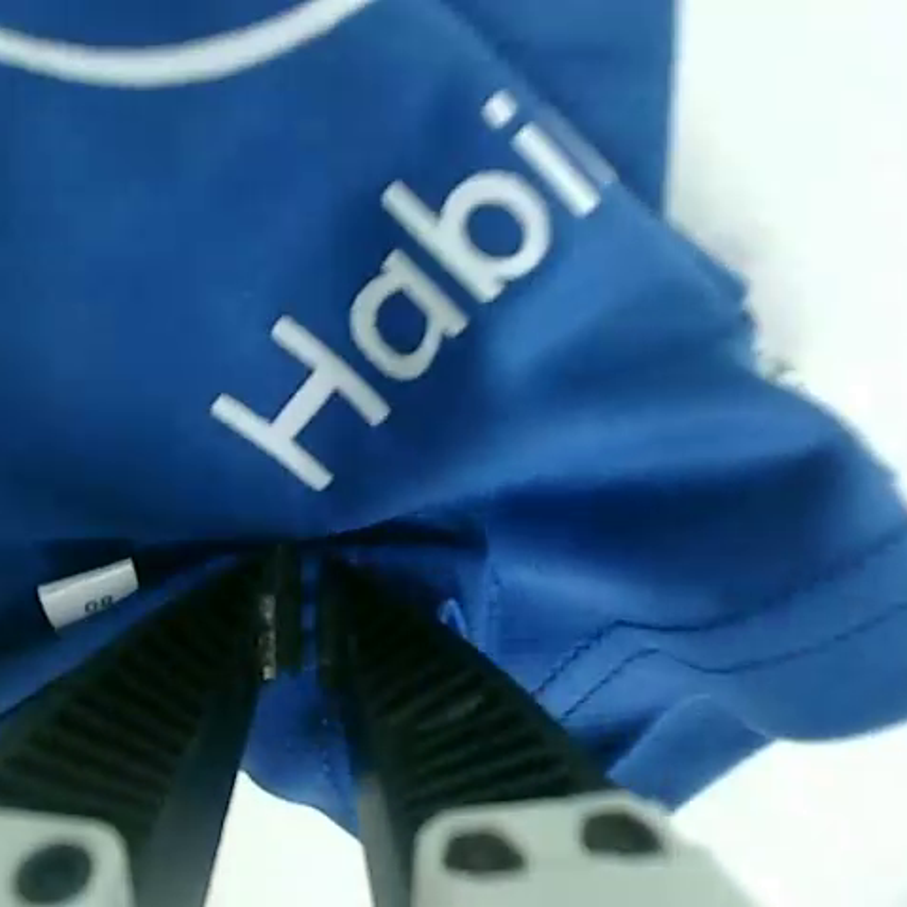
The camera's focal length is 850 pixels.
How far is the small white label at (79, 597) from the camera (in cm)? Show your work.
Physical size ≈ 1.6 cm
Opposite edges: (42, 610), (137, 579)
Size in pixels = √((137 - 42)² + (610 - 579)²) = 100 px
Depth = focal length · physical size / size in pixels = 850 · 1.6 / 100 = 13.6 cm
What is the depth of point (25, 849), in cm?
7.2
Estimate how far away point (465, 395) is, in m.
0.114
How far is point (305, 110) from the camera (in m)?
0.104
